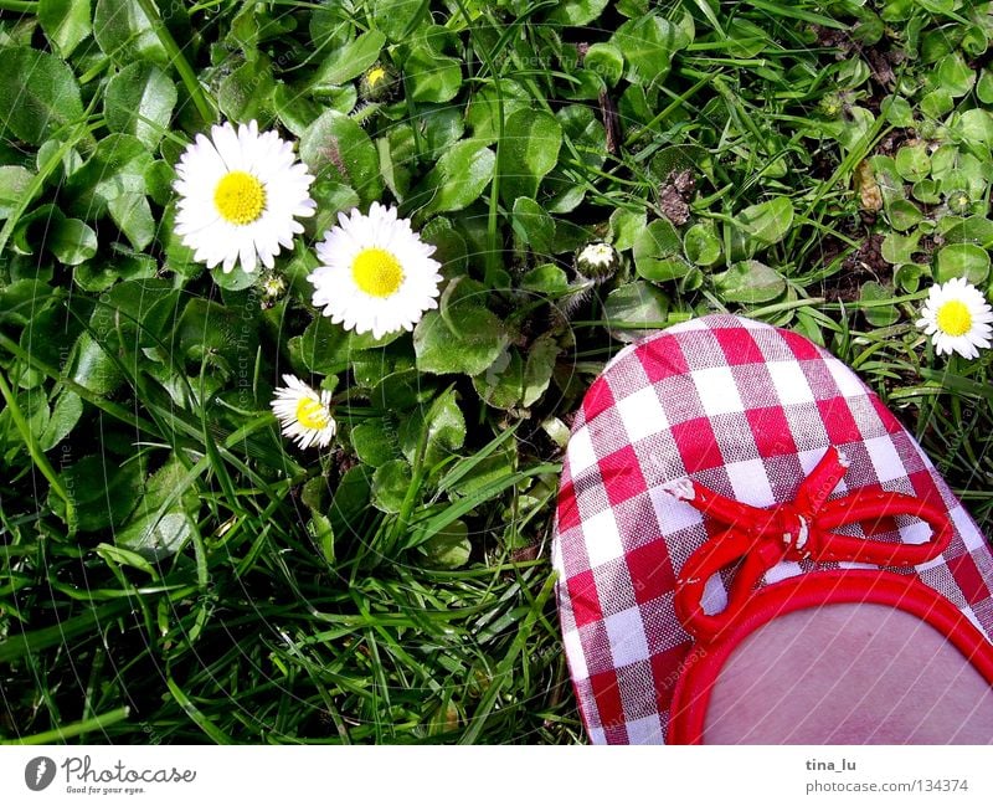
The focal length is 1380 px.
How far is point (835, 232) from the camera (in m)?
0.275
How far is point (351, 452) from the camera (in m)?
0.257
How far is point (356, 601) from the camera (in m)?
0.254
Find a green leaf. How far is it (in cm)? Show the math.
Pixel: (459, 344)
Edge pixels: (415, 349), (507, 334)
Apparent size = √((507 − 415)² + (349 − 334)²) = 93 px
True size ≈ 1.7 cm
Depth = focal length × true size / apparent size = 1380 × 1.7 / 93 = 25.2 cm
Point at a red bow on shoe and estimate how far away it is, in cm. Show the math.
Pixel: (792, 537)
Edge pixels: (683, 566), (941, 509)
Apparent size = √((941 − 683)² + (566 − 509)²) = 264 px
True size ≈ 4.7 cm
Depth = focal length × true size / apparent size = 1380 × 4.7 / 264 = 24.6 cm
